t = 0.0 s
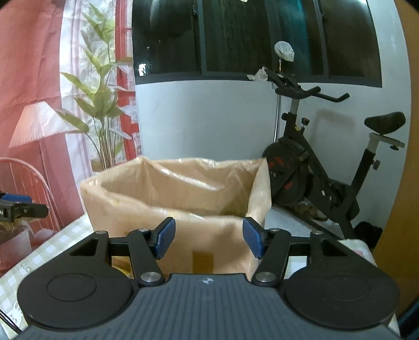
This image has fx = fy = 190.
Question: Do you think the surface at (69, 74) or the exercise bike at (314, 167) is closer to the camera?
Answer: the surface at (69, 74)

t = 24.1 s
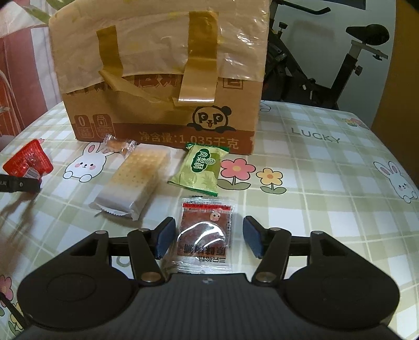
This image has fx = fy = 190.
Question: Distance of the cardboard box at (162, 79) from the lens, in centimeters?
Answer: 18.6 centimeters

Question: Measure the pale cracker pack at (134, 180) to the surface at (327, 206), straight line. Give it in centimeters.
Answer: 19.9 centimeters

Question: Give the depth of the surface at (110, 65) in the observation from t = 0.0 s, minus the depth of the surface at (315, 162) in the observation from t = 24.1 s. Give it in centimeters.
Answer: 41.4 centimeters

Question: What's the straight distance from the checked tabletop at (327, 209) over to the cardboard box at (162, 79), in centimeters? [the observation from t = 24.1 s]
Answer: 21.9 centimeters

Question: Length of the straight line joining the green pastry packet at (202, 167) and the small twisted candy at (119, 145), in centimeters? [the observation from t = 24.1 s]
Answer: 12.1 centimeters

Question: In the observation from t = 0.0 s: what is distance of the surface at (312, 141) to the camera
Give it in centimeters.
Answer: 130.0 centimeters

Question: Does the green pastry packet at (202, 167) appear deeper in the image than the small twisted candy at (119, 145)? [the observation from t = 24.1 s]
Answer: no

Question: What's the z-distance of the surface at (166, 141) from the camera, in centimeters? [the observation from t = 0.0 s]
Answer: 120.5 centimeters

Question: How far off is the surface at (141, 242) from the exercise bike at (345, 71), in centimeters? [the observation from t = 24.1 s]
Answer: 106.9 centimeters

